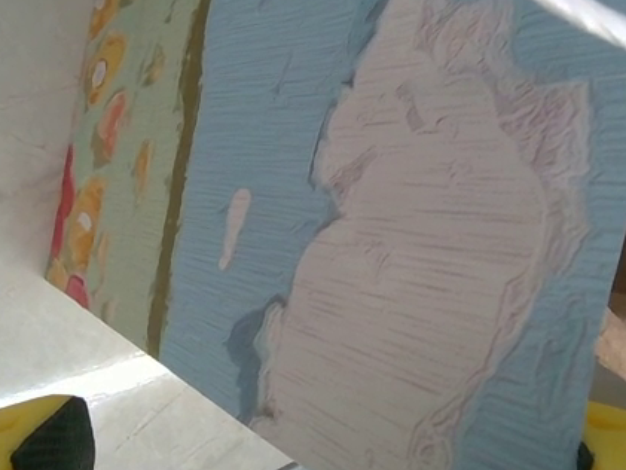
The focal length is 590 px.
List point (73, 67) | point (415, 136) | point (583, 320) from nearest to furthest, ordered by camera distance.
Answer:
point (583, 320)
point (415, 136)
point (73, 67)

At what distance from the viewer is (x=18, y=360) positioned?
0.913ft

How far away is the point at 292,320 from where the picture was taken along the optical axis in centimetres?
10.9

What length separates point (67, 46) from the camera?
0.28 metres

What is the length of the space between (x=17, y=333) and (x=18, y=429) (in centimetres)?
22.6

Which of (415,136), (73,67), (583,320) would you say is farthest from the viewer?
(73,67)

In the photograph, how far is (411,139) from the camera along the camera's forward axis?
0.306 ft

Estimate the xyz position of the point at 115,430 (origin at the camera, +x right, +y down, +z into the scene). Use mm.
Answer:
(-107, 105, 316)

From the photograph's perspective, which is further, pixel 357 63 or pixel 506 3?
pixel 357 63

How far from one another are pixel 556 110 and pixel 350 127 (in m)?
0.04

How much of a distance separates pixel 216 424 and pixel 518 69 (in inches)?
12.73

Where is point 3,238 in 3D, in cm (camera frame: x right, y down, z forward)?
(-14.5, 0.2, 26.8)

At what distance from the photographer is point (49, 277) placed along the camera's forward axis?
0.27 m

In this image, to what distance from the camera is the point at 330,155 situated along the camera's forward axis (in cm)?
10.6

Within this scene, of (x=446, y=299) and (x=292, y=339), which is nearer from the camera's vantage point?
(x=446, y=299)

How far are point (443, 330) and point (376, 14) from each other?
5.5 centimetres

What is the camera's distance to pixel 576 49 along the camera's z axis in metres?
0.08

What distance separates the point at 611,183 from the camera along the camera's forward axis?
7.2cm

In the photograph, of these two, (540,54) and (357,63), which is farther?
(357,63)

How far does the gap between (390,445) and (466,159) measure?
0.04m

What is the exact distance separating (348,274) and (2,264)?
22.8cm

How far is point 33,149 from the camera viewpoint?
0.896 feet

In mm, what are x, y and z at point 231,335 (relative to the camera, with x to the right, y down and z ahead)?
(-17, 21, 124)
